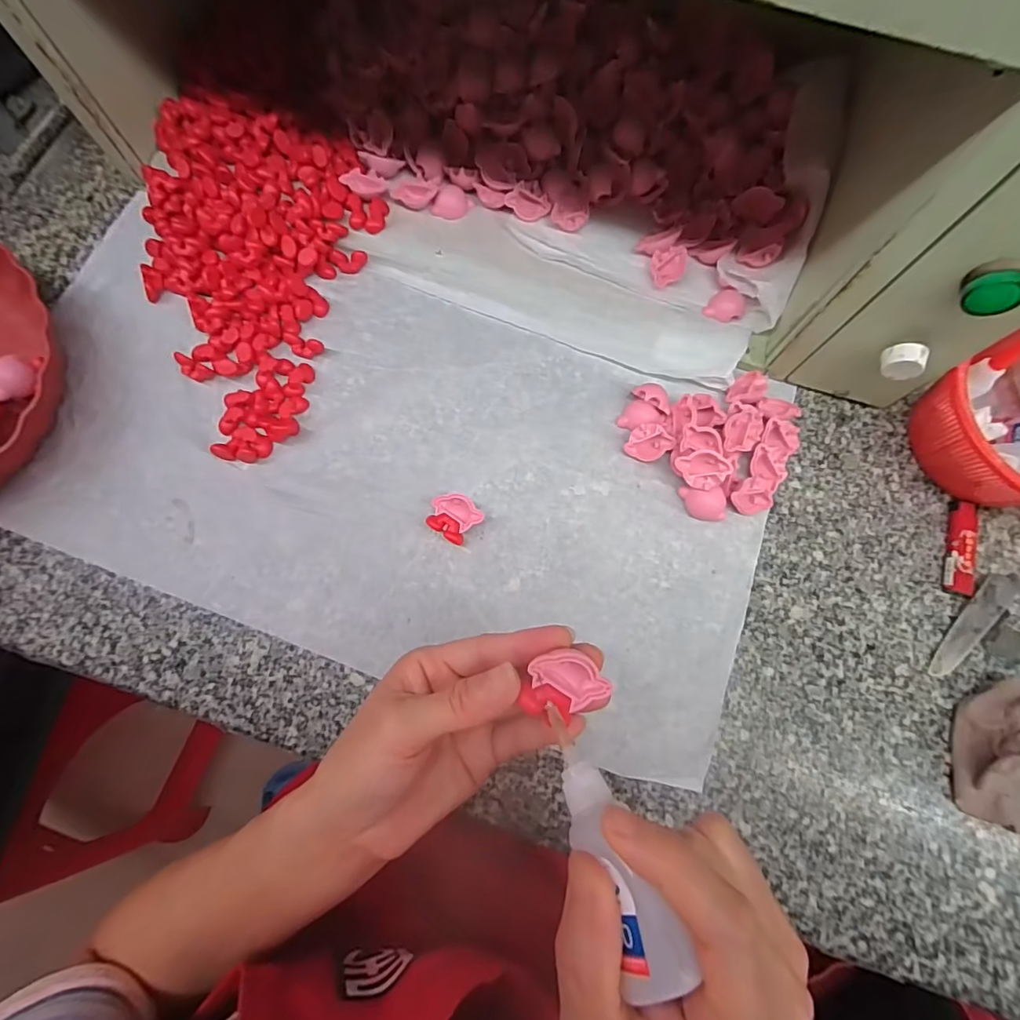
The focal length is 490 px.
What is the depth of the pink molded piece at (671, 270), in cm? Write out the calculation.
Endpoints: (669, 248), (669, 285)
Physical size ≈ 3.1 cm
Size in pixels = 285 - 248 = 37 px
Distance = focal length · physical size / size in pixels = 490 · 3.1 / 37 = 41.1 cm
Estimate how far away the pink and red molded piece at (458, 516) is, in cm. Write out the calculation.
Endpoints: (433, 499), (469, 530)
Physical size ≈ 3.5 cm
Size in pixels = √((469 - 433)² + (530 - 499)²) = 48 px
Distance = focal length · physical size / size in pixels = 490 · 3.5 / 48 = 35.7 cm
